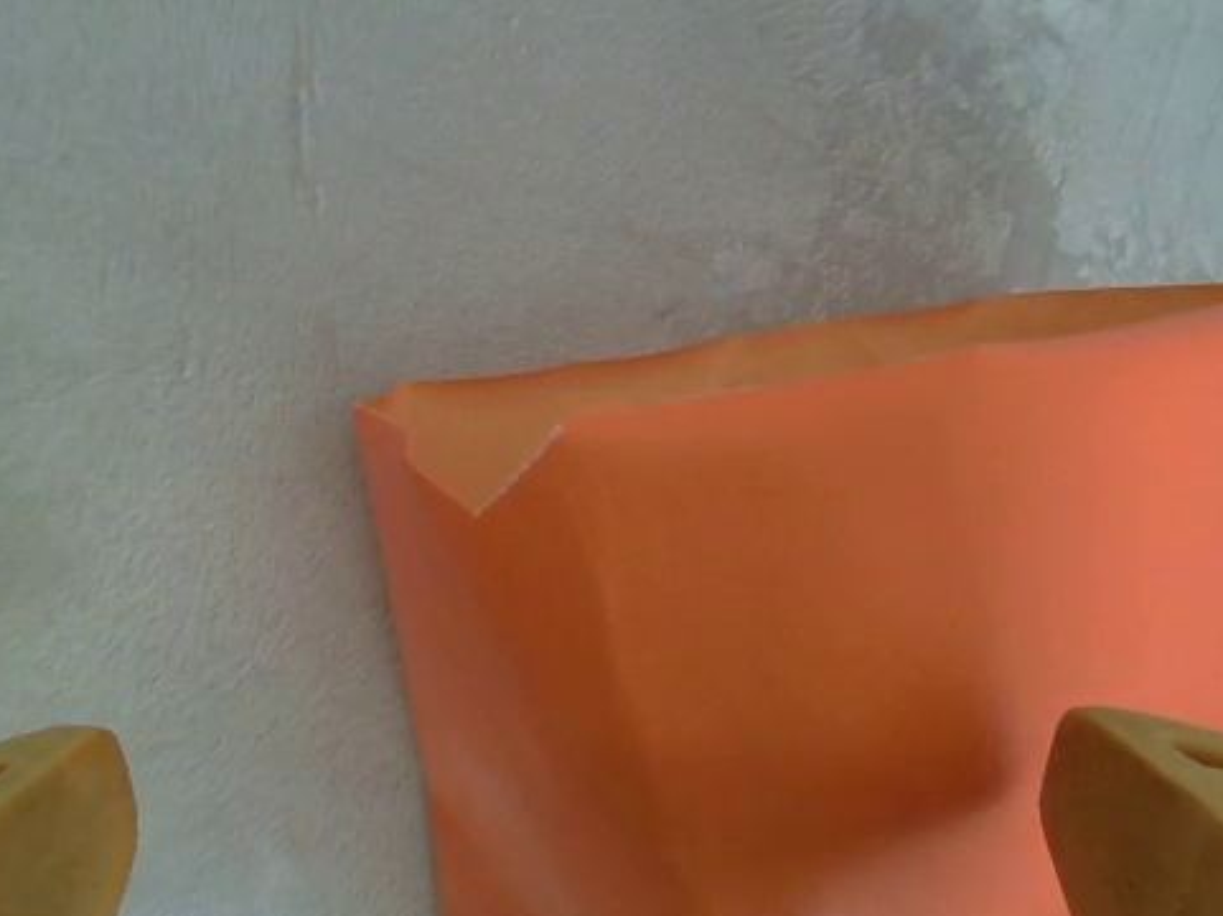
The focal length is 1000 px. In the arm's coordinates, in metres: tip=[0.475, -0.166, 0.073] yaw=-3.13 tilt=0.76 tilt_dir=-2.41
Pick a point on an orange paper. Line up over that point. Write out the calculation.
Orange paper: pixel (758, 609)
Going straight down, the gripper lands at: (578, 760)
Offset right in the image ≈ 0.010 m
Offset up in the image ≈ 0.016 m
Image right, in the arm's axes = (cos(yaw), sin(yaw)) = (cos(-3.13), sin(-3.13)) = (-1.000, -0.012)
Image up, in the arm's axes = (-sin(yaw), cos(yaw)) = (0.012, -1.000)
Move = offset right × image right + offset up × image up = 0.010 × (-1.000, -0.012) + 0.016 × (0.012, -1.000) = (-0.010, -0.016) m
Goal = tip + move = (0.475, -0.166) + (-0.010, -0.016) = (0.465, -0.182) m
Distance to move = √((-0.010)² + (-0.016)²) = 0.019 m
Lined up before moving (within 0.02 m)? 0.019 < 0.02, so yes
